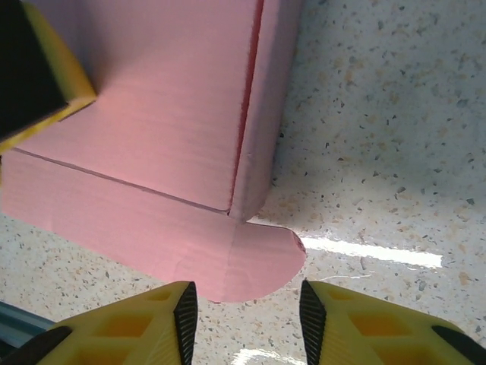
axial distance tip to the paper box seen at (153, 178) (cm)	5.1
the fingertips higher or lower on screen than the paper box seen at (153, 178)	lower
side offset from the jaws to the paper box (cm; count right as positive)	-4.2
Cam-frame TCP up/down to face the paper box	up
